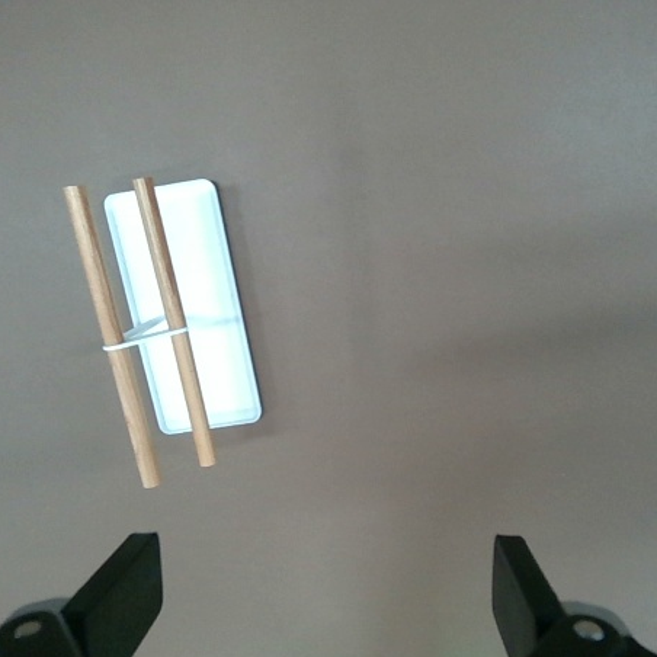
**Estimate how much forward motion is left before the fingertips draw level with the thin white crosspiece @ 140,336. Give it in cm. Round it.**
29

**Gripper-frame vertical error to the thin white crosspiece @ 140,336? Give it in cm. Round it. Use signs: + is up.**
5

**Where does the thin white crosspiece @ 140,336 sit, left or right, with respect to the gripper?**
left

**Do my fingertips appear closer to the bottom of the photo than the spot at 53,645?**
no

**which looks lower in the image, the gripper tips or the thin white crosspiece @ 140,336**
the gripper tips

